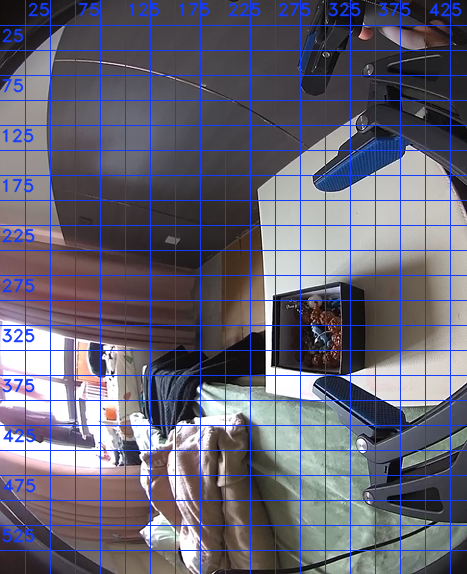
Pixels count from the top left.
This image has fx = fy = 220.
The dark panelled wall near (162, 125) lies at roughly 581 millimeters from the camera.
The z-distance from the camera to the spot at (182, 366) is 1048 millimeters.
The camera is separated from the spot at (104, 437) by 1554 millimeters.
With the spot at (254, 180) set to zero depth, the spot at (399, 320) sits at -686 millimeters.
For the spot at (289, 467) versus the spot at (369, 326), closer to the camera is the spot at (369, 326).
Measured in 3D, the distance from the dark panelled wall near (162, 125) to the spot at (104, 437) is 2708 millimeters.
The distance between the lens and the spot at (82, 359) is 1723 millimeters.
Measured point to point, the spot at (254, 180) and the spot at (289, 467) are 994 millimeters apart.
